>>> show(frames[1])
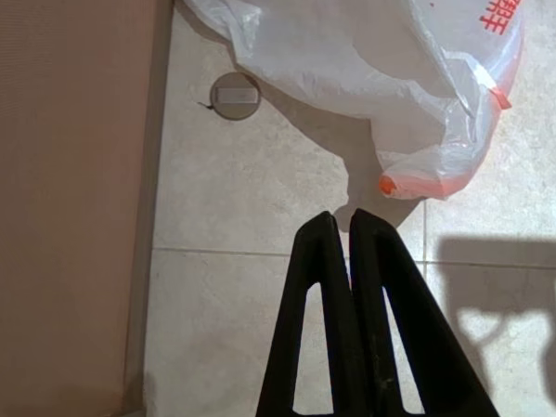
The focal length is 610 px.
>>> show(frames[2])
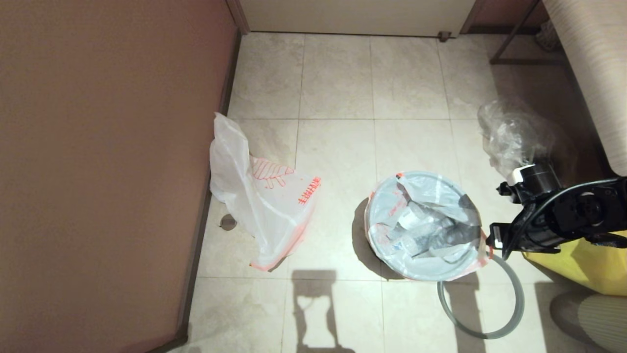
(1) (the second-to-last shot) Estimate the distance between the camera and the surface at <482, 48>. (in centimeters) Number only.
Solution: 62.9
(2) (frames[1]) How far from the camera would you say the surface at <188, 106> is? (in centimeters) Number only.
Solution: 72.7
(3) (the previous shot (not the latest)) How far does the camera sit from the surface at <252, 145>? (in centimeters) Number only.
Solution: 71.7
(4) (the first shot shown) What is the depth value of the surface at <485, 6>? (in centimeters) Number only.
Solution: 67.3
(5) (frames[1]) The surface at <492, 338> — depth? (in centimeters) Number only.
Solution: 66.0
